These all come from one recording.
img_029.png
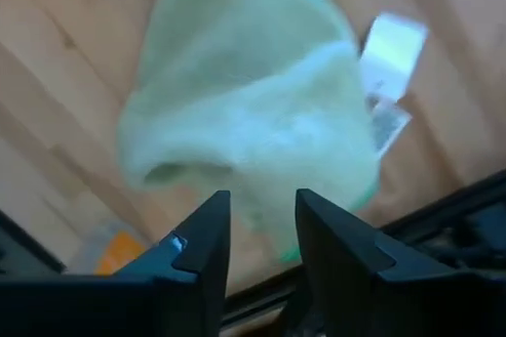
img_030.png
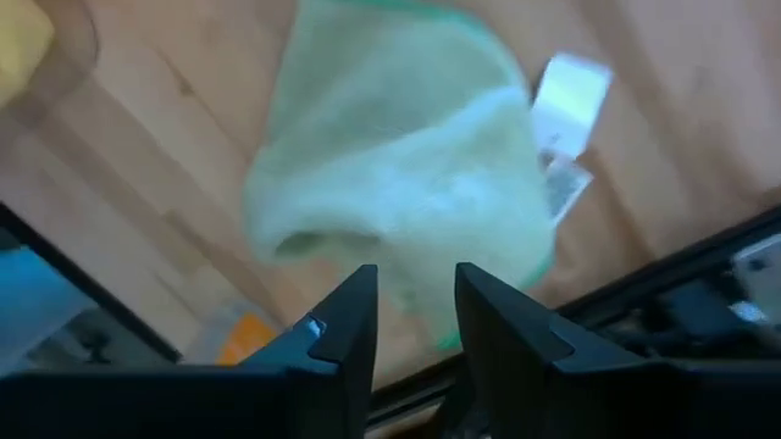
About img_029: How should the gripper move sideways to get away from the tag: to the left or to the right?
left
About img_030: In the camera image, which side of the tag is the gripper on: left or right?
left
